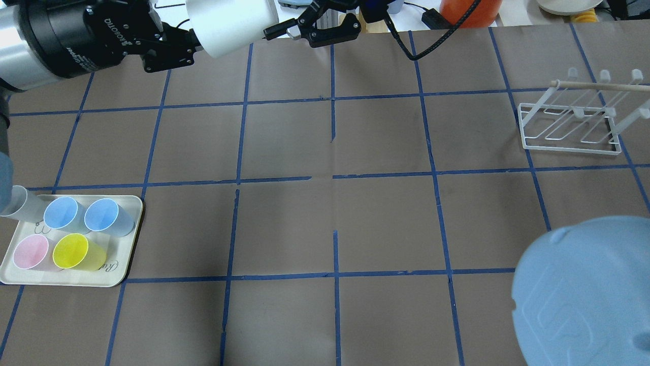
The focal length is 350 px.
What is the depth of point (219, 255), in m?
0.820
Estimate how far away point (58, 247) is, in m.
0.770
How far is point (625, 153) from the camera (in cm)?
86.9
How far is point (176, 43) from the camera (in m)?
0.409
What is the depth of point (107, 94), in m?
1.038
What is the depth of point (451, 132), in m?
0.917
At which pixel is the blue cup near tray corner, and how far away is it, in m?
(104, 215), 0.831 m
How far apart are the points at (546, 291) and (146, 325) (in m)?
0.789
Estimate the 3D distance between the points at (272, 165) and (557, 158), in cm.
70.5
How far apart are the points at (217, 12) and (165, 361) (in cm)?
69.1
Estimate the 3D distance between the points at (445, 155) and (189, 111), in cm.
70.2
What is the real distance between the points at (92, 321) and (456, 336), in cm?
77.5
